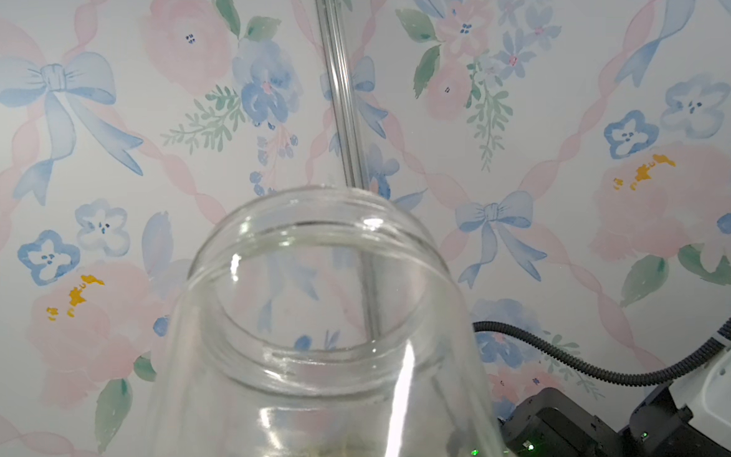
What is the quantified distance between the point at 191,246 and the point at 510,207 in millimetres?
536

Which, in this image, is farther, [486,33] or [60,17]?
[486,33]

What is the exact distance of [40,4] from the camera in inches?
20.02

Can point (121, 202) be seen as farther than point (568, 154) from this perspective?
No

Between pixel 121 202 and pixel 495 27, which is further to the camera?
pixel 495 27

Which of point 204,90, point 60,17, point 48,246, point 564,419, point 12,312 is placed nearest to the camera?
point 564,419

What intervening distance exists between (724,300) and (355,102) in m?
0.679

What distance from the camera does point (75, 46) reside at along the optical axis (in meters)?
0.534

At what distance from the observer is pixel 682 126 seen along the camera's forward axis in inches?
23.76

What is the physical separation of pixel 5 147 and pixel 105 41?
18.6 centimetres

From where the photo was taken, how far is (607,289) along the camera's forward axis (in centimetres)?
68.6

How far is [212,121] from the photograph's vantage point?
0.676m

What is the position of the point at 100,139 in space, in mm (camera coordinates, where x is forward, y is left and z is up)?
(545, 351, 108)

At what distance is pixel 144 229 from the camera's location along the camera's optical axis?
579 millimetres

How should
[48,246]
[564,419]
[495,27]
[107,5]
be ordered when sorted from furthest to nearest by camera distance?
[495,27] → [107,5] → [48,246] → [564,419]

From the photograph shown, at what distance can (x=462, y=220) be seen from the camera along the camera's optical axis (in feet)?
2.652

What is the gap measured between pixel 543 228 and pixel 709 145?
0.227 m

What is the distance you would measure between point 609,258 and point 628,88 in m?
0.230

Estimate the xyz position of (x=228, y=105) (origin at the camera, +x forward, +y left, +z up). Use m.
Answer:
(0.701, 0.228, 0.186)

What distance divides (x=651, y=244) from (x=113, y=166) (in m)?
0.769

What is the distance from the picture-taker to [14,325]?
1.465ft

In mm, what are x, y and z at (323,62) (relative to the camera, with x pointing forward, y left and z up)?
(874, 89, 304)

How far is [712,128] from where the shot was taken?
0.585 m
